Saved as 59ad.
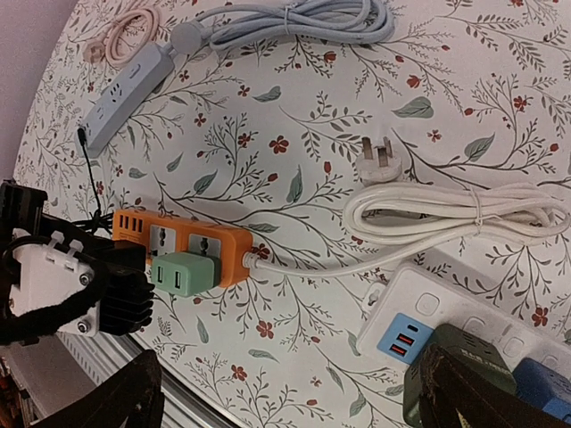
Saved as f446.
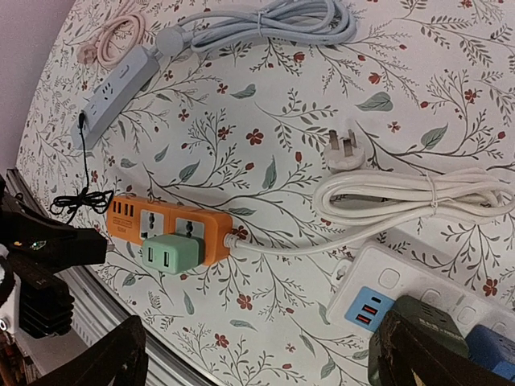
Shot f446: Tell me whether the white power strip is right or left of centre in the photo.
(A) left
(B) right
(B) right
